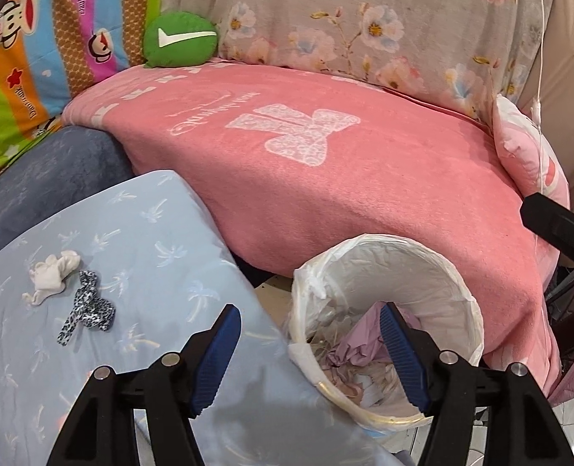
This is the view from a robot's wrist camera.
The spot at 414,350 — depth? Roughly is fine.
3 in
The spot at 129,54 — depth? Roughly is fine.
30 in
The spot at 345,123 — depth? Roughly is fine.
21 in
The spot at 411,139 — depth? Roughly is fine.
20 in
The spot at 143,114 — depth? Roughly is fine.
20 in
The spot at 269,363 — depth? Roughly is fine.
9 in
